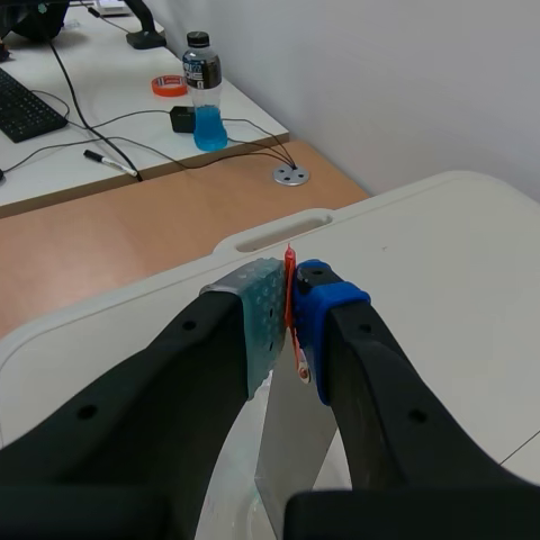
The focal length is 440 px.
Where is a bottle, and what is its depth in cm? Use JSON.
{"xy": [203, 64], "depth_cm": 80.6}
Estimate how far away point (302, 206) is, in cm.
82.9
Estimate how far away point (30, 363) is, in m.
0.307
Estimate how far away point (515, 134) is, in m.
0.570
